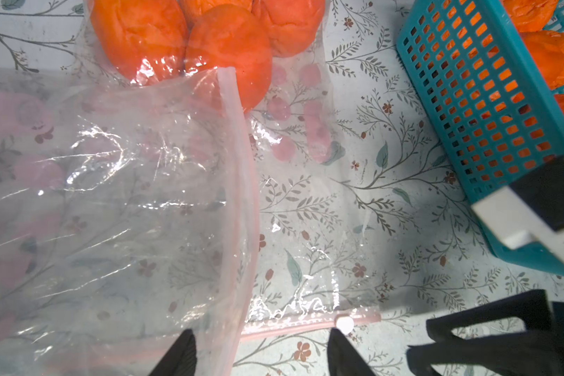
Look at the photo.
**Please give the horizontal and the vertical move that line up the jaws with the teal basket at 483,91. Answer in cm.**
right: 20.9 / up: 7.9

**How far forward must the end effector still travel before its fingertips draw even with the teal basket at 483,91? Answer in cm. Just the number.**
18.1

